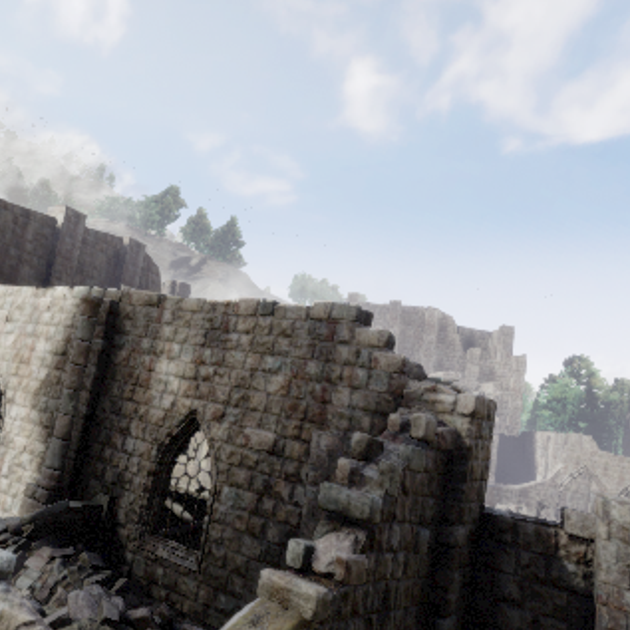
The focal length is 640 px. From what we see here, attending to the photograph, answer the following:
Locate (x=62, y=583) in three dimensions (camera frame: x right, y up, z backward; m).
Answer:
(-5.12, -5.41, -12.54)

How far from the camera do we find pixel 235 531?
1370 cm

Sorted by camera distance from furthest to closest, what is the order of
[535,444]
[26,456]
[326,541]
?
[535,444] > [26,456] > [326,541]

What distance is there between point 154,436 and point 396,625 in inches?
290

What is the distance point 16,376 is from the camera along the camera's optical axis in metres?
18.4

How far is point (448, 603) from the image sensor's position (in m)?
11.4

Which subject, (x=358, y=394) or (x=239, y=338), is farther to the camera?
(x=239, y=338)

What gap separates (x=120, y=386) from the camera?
1632 cm

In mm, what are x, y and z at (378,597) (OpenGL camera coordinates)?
(810, -4026, -9773)

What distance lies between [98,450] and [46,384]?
9.95 feet

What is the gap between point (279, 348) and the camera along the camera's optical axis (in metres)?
14.2

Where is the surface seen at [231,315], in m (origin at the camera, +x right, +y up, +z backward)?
(-2.06, 0.00, -15.08)

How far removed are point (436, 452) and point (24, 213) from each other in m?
21.3

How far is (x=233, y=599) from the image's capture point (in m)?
13.4

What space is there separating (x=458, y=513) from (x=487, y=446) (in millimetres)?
1603

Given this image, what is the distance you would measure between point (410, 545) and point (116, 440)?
842 centimetres

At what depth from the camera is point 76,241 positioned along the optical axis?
90.9 ft

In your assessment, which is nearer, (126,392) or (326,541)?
(326,541)

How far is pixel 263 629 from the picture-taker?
7745mm

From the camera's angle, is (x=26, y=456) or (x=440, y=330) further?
(x=440, y=330)

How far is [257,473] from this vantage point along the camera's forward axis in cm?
1378

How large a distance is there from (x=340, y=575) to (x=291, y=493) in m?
4.60

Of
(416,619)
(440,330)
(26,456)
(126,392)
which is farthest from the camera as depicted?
(440,330)
